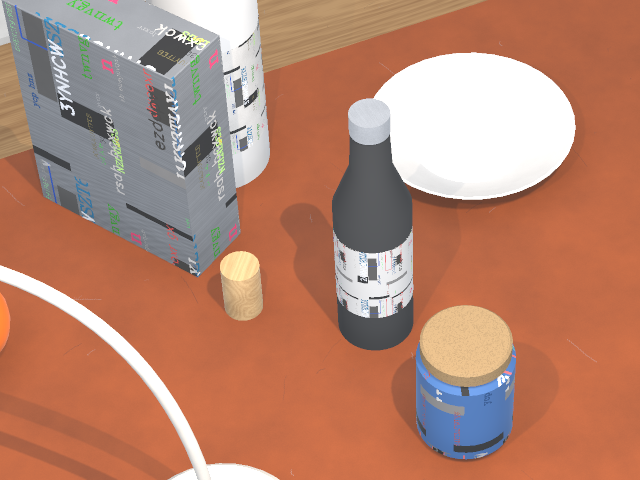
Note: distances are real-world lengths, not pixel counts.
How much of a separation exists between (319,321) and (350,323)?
43 millimetres

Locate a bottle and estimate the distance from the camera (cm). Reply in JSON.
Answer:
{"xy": [373, 236], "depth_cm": 143.9}

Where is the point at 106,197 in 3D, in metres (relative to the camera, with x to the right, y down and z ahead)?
(-0.175, -0.035, 1.600)

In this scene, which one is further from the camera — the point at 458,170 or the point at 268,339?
the point at 458,170

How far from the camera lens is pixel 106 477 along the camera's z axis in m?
1.467

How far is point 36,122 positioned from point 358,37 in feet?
3.844

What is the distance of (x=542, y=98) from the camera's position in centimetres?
169.6

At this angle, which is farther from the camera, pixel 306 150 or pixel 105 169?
pixel 306 150

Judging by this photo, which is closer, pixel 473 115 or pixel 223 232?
pixel 223 232

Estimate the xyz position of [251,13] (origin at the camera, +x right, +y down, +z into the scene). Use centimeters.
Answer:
(-5.4, -17.9, 154.7)

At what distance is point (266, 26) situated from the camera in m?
2.735

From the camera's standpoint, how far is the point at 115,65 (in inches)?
57.64

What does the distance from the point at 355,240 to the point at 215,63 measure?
17.2cm

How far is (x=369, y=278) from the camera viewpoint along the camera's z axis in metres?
1.474

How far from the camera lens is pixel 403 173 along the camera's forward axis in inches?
64.51

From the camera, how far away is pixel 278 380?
152.2 cm

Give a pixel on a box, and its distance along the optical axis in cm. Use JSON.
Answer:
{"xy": [129, 122], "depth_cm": 150.4}

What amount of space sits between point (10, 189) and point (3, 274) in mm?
430

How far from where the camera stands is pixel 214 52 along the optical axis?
146.7 centimetres
